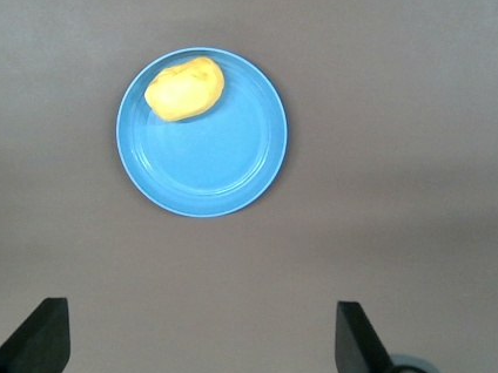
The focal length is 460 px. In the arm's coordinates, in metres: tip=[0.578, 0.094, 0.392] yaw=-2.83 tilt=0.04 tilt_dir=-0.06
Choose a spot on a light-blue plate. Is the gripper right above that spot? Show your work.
Light-blue plate: pixel (206, 165)
Spot straight below the gripper: (237, 162)
Error right in the image ≈ -0.039 m
Error up in the image ≈ -0.004 m
Image right, in the arm's axes = (cos(yaw), sin(yaw)) = (cos(-2.83), sin(-2.83)) = (-0.952, -0.307)
Image up, in the arm's axes = (-sin(yaw), cos(yaw)) = (0.307, -0.952)
Move = error right · image right + error up · image up = -0.039 · (-0.952, -0.307) + (-0.004) · (0.307, -0.952) = (0.036, 0.016) m
Target = tip + move = (0.578, 0.094) + (0.036, 0.016) = (0.614, 0.110) m
Length of the move = √(0.036² + 0.016²) = 0.039 m
Lined up (within 0.02 m)? 0.039 ≥ 0.02, so no
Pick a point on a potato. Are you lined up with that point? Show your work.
Potato: pixel (184, 89)
Spot straight below the gripper: (237, 162)
Error right in the image ≈ -0.056 m
Error up in the image ≈ 0.087 m
Image right, in the arm's axes = (cos(yaw), sin(yaw)) = (cos(-2.83), sin(-2.83)) = (-0.952, -0.307)
Image up, in the arm's axes = (-sin(yaw), cos(yaw)) = (0.307, -0.952)
Move = error right · image right + error up · image up = -0.056 · (-0.952, -0.307) + 0.087 · (0.307, -0.952) = (0.080, -0.066) m
Target = tip + move = (0.578, 0.094) + (0.080, -0.066) = (0.658, 0.028) m
Length of the move = √(0.080² + (-0.066)²) = 0.104 m
Lined up (within 0.02 m)? 0.104 ≥ 0.02, so no
